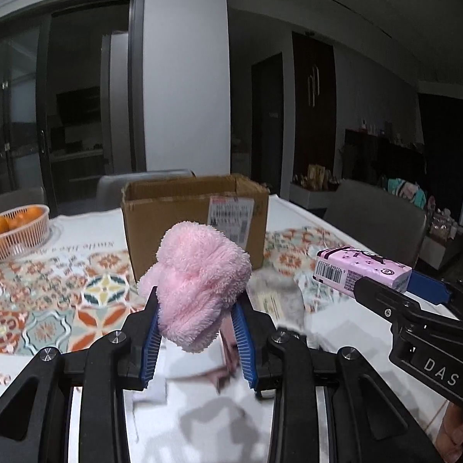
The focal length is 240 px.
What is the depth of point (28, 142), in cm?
132.8
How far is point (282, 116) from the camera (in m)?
2.617
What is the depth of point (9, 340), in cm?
25.0
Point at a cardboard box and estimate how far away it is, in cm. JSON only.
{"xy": [152, 206], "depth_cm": 33.7}
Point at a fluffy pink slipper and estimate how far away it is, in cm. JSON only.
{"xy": [199, 274], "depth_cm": 9.4}
